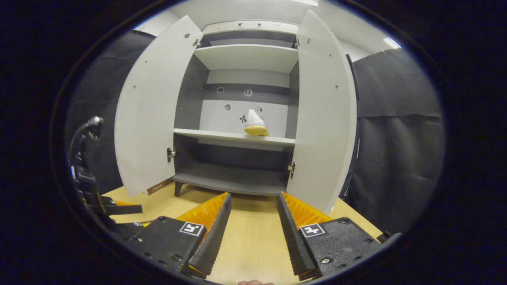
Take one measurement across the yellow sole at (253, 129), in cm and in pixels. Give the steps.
True span: about 7.1 cm
Edge pixels: (244, 129), (267, 131)
Span in pixels = sqrt((267 - 244)^2 + (131 - 129)^2) = 23 px
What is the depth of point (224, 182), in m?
0.438
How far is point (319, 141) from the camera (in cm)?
24.2
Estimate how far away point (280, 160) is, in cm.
65.1
